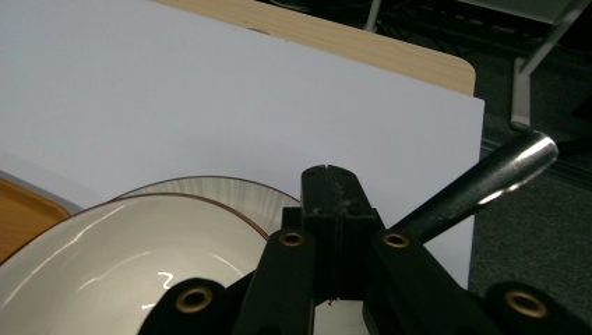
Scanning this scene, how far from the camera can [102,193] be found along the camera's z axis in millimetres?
201

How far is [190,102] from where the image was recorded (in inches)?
9.98

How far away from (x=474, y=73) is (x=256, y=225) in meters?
0.335

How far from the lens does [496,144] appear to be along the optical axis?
1165 millimetres

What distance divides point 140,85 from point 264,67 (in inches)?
4.35

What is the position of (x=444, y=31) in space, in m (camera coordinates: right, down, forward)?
(0.804, -0.737, 1.614)

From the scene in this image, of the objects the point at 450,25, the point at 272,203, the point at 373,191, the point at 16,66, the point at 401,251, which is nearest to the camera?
the point at 401,251

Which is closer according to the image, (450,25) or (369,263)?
(369,263)

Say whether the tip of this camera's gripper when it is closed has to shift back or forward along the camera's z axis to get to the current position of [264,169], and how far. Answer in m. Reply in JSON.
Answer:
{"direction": "forward", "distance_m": 0.106}

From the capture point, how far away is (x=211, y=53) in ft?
0.961

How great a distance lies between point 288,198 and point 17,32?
0.332 m

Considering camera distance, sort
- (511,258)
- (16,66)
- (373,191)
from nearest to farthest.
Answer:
(373,191), (16,66), (511,258)

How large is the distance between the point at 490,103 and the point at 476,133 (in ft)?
4.226

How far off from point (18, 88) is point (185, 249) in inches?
9.73

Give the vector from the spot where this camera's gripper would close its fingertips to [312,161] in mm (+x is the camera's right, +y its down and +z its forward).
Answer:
(4, -14, 113)

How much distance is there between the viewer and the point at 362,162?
226 mm

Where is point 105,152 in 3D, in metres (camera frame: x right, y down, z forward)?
(-0.138, -0.012, 0.220)

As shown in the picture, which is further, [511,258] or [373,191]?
[511,258]

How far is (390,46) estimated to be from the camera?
352 mm

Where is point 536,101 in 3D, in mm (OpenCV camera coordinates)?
(1072, -299, 1330)

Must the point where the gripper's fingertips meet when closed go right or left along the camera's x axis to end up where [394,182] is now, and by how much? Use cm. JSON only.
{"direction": "right", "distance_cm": 6.3}

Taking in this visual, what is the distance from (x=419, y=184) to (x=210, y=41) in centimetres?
24.1

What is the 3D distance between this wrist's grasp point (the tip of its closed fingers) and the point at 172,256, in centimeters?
6.7

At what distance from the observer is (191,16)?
0.331 m

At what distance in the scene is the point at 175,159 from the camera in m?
0.219

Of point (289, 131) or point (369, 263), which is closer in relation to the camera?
point (369, 263)

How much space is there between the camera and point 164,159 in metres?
0.219
